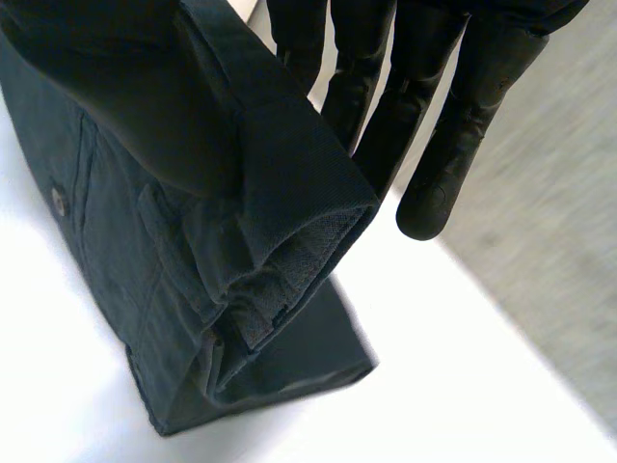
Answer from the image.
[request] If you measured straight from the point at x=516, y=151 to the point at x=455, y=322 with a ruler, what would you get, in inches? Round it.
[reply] The 3D distance between the point at x=516, y=151 and the point at x=455, y=322 comes to 12 inches.
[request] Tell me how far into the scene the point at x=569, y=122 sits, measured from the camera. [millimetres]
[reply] Relative to the camera, the point at x=569, y=122 sits at a depth of 577 millimetres.
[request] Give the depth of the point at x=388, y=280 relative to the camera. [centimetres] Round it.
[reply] From the lens, the point at x=388, y=280 is about 56 centimetres away.
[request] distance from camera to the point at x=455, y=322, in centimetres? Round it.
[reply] From the viewpoint of this photo, the point at x=455, y=322 is 57 centimetres away.
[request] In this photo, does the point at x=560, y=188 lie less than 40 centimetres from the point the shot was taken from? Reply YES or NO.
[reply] NO
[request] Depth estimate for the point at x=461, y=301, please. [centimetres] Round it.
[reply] The camera is separated from the point at x=461, y=301 by 62 centimetres.
